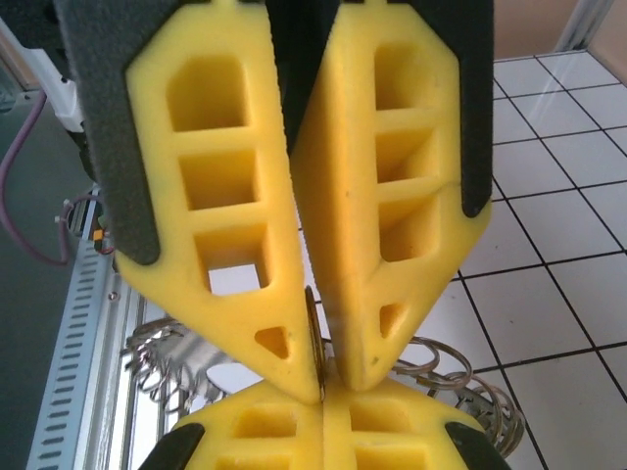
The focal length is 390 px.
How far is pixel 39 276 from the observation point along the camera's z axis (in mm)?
440

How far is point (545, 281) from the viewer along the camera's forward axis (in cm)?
42.6

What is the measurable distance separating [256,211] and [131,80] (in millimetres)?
24

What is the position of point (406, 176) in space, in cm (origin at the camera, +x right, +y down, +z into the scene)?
(1.7, -1.1, 7.0)

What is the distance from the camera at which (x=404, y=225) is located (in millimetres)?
71

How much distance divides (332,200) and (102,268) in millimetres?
452

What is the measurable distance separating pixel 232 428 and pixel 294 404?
1.2 cm

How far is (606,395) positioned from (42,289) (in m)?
0.589

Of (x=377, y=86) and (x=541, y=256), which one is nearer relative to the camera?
(x=377, y=86)

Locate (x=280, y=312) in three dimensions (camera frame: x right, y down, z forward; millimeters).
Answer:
(-5, 11, 60)

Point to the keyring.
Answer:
(158, 365)

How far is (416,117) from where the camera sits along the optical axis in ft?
0.201

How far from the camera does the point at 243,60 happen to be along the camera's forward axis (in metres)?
0.054

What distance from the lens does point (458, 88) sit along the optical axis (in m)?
0.062

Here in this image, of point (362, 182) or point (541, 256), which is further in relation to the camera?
point (541, 256)

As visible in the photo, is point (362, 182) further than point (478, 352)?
No

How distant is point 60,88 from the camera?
332 millimetres

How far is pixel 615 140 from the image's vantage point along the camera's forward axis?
0.555 m
